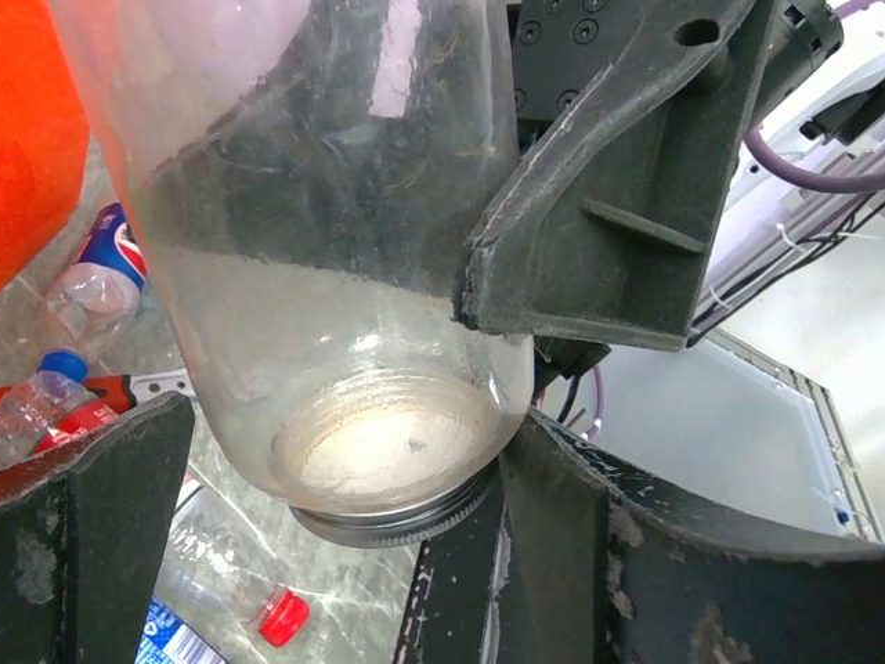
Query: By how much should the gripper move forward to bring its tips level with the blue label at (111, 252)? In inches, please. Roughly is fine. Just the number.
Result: 10
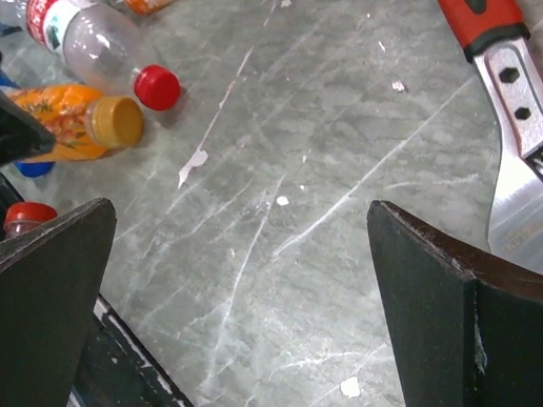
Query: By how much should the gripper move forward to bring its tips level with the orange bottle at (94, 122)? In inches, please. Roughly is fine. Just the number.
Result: 6
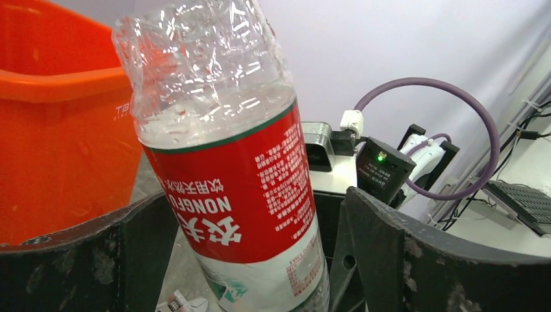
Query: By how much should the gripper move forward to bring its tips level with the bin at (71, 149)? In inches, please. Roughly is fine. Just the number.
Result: 5
